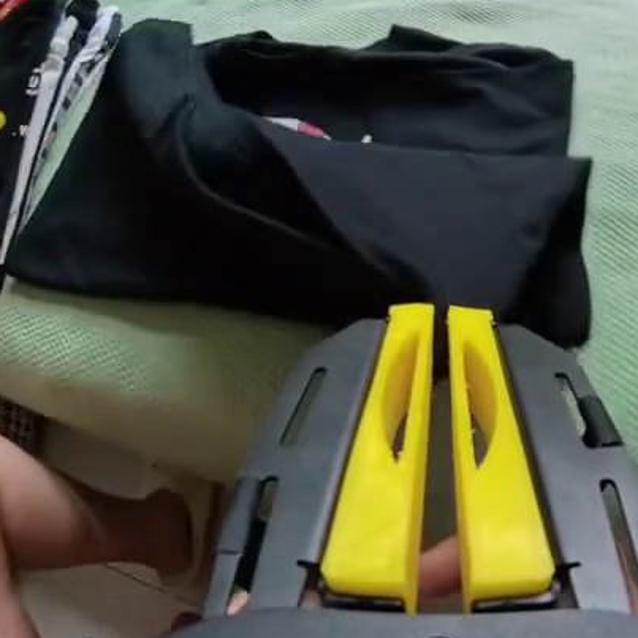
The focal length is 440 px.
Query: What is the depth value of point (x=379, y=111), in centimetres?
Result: Seen from the camera, point (x=379, y=111) lies at a depth of 44.6 centimetres.
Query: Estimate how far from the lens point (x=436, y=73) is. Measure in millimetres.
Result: Relative to the camera, point (x=436, y=73) sits at a depth of 431 millimetres.
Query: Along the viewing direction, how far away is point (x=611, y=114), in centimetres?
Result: Point (x=611, y=114) is at a depth of 37.6 centimetres.
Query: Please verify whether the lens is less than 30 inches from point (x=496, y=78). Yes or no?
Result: yes
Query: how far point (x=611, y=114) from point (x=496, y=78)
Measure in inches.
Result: The direct distance between point (x=611, y=114) and point (x=496, y=78) works out to 5.3 inches.
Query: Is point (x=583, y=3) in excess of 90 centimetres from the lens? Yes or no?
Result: no
